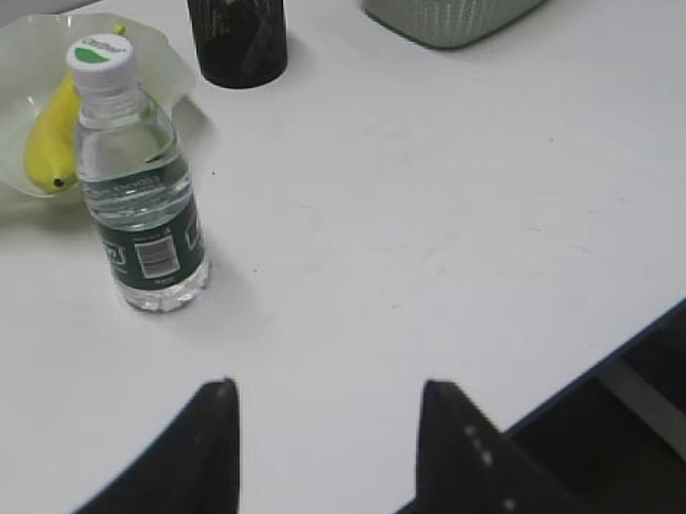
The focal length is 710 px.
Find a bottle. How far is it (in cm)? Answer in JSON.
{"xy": [139, 181], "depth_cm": 35.7}
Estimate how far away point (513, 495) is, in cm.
8.2
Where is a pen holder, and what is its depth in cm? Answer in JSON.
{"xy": [233, 7], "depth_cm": 54.9}
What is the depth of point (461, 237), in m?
0.47
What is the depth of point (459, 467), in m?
0.09
